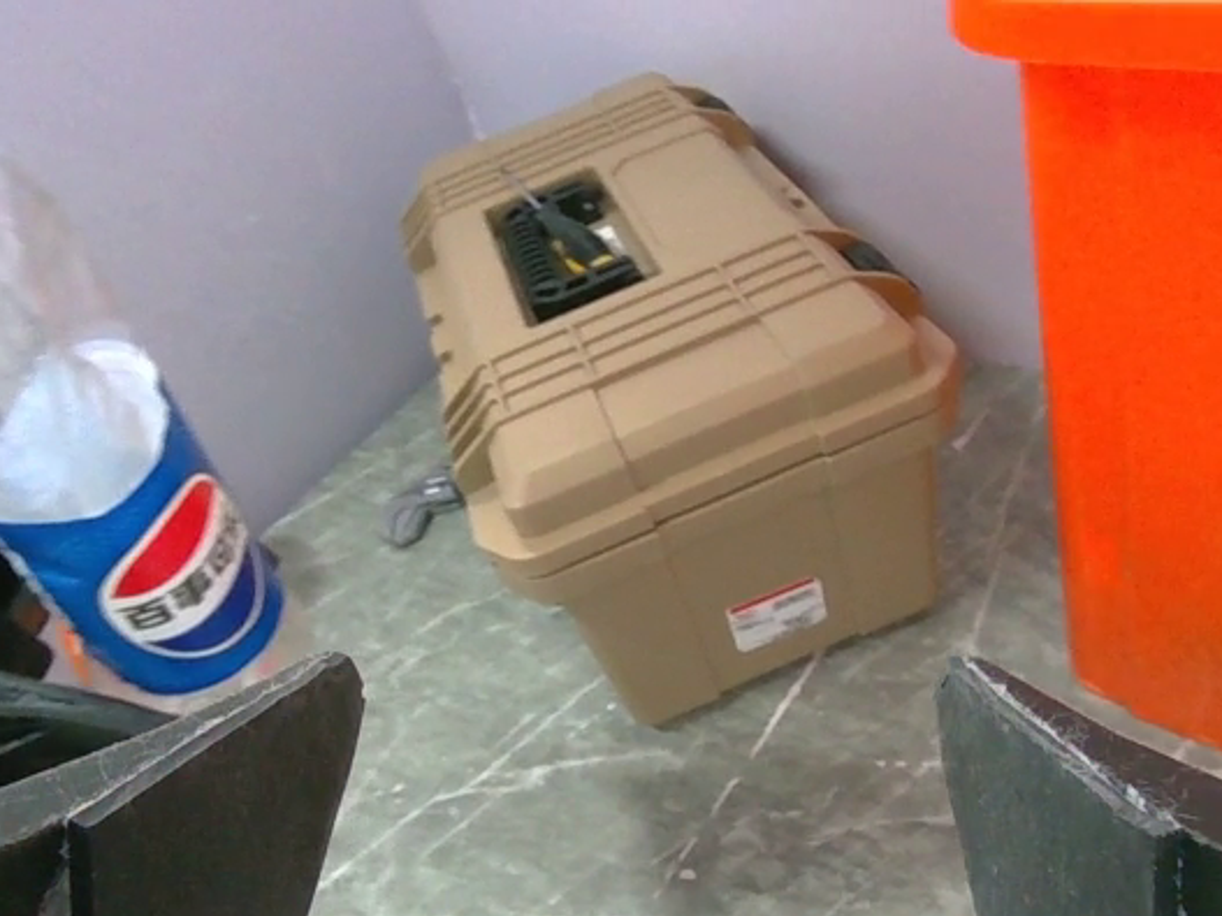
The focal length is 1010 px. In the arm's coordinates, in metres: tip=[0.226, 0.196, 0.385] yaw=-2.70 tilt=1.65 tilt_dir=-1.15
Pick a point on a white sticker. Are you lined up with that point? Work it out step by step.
White sticker: pixel (787, 613)
Going straight down, the gripper lands: below the picture
Offset right in the picture ~ -0.026 m
Offset up in the picture ~ 0.284 m
Picture right, in the arm's axes = (cos(yaw), sin(yaw)) = (cos(-2.70), sin(-2.70)) = (-0.904, -0.427)
Picture up, in the arm's axes = (-sin(yaw), cos(yaw)) = (0.427, -0.904)
Move = offset right * picture right + offset up * picture up = -0.026 * (-0.904, -0.427) + 0.284 * (0.427, -0.904) = (0.145, -0.246) m
New position = tip + move = (0.226, 0.196) + (0.145, -0.246) = (0.371, -0.050) m
Length of the move = sqrt(0.145**2 + (-0.246)**2) = 0.286 m
Lined up (within 0.02 m)? 0.286 >= 0.02, so no
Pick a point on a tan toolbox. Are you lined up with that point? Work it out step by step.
Tan toolbox: pixel (699, 427)
Going straight down, the gripper lands: below the picture
Offset right in the picture ~ -0.036 m
Offset up in the picture ~ 0.275 m
Picture right, in the arm's axes = (cos(yaw), sin(yaw)) = (cos(-2.70), sin(-2.70)) = (-0.904, -0.427)
Picture up, in the arm's axes = (-sin(yaw), cos(yaw)) = (0.427, -0.904)
Move = offset right * picture right + offset up * picture up = -0.036 * (-0.904, -0.427) + 0.275 * (0.427, -0.904) = (0.150, -0.233) m
New position = tip + move = (0.226, 0.196) + (0.150, -0.233) = (0.376, -0.037) m
Length of the move = sqrt(0.150**2 + (-0.233)**2) = 0.277 m
Lined up (within 0.02 m)? 0.277 >= 0.02, so no
